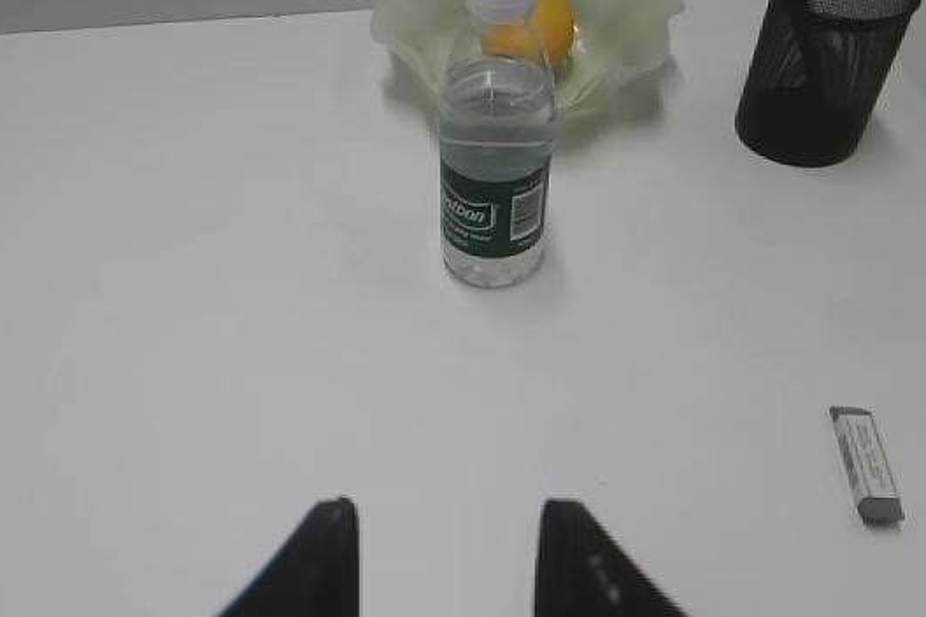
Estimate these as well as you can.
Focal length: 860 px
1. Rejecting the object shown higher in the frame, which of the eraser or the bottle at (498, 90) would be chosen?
the eraser
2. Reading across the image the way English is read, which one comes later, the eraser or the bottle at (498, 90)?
the eraser
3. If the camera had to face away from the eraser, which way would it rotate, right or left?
left
